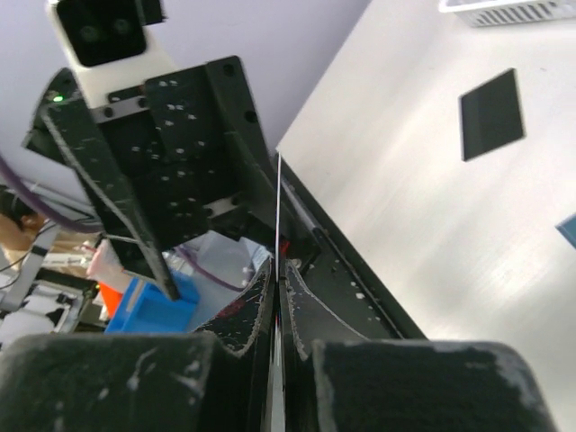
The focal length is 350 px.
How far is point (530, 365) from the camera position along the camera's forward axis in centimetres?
22.0

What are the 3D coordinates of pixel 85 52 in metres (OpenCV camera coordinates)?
(-0.111, -0.092, 0.192)

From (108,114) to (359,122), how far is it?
1.235 feet

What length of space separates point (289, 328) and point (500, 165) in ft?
0.942

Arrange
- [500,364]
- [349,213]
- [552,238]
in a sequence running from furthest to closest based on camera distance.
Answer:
1. [349,213]
2. [552,238]
3. [500,364]

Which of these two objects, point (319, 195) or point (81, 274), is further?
point (81, 274)

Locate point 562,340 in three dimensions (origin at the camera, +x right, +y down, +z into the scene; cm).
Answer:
(16.7, 7.4, 21.2)

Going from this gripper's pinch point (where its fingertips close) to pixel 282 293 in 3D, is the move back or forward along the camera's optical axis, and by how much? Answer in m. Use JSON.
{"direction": "back", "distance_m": 0.045}

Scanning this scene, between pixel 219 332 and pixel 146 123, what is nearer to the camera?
pixel 219 332

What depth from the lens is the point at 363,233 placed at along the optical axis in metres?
0.401

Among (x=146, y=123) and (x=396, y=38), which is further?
(x=396, y=38)

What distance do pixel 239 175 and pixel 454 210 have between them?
0.200 metres

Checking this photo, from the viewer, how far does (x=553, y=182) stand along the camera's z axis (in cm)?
25.3

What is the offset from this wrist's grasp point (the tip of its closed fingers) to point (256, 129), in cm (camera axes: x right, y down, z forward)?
(-1.5, -7.2, 5.3)

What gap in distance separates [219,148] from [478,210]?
218 mm

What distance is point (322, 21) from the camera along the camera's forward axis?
0.700 m

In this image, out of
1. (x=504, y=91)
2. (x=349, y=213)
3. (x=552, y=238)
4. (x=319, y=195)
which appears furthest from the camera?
(x=319, y=195)

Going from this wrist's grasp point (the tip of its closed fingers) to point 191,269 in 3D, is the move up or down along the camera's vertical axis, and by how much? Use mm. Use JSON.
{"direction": "down", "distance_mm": 95}

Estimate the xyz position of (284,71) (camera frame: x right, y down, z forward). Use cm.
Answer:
(-0.6, -30.5, 72.8)

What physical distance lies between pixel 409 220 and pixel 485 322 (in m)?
0.126

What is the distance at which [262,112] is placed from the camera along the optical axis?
2.480 feet

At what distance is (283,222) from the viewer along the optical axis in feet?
0.586

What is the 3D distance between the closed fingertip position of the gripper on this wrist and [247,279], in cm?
44.5

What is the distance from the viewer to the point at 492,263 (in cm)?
26.6

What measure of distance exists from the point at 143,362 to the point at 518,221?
296 millimetres

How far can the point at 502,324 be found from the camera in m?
0.243

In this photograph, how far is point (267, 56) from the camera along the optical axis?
70.5cm
